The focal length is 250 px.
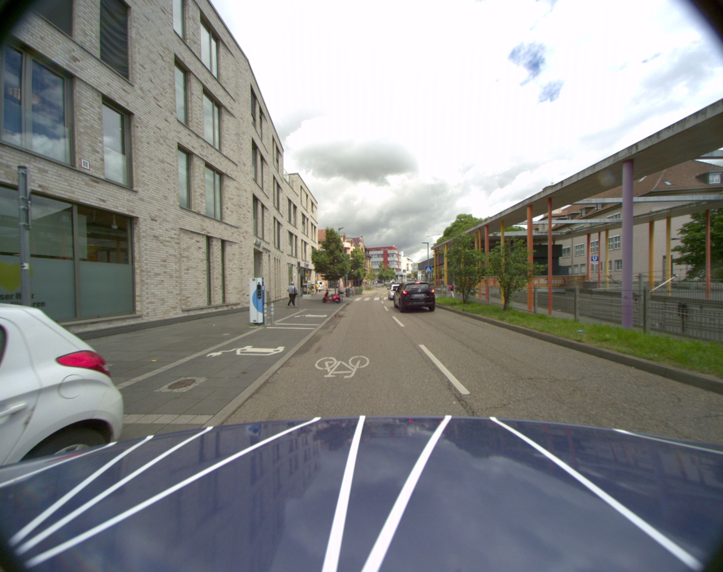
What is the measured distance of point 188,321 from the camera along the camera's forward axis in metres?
10.4

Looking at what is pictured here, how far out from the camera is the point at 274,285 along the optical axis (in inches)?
794

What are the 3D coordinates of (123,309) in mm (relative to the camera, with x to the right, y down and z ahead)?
(-7653, 674, 8130)

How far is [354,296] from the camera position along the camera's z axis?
32149mm

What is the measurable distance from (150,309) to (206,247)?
13.4 feet

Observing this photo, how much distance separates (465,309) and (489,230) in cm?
1098

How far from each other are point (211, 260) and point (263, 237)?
6.68 meters

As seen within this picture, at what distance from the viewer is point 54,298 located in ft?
21.2

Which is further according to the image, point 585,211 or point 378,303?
point 585,211

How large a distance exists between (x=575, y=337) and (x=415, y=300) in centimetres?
654

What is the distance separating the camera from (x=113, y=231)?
819 cm

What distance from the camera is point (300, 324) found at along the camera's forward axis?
11.0 metres

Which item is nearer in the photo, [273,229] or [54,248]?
[54,248]

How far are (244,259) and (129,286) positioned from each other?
6183 mm

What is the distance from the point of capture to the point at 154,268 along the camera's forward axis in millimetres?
8949

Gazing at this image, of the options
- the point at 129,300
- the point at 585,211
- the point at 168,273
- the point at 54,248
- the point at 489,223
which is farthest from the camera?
the point at 585,211

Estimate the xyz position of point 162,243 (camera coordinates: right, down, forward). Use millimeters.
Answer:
(-7309, -1649, 9259)

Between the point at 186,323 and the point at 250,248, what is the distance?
5908 mm

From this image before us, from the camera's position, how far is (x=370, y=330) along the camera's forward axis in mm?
9285

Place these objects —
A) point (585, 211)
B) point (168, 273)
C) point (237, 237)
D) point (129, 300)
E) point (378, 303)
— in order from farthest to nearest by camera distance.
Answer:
point (585, 211)
point (378, 303)
point (237, 237)
point (168, 273)
point (129, 300)

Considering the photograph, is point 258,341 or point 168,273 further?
point 168,273

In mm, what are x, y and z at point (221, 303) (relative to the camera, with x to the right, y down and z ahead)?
(-7004, 715, 12602)

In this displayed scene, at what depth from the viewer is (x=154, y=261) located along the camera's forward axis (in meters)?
8.92
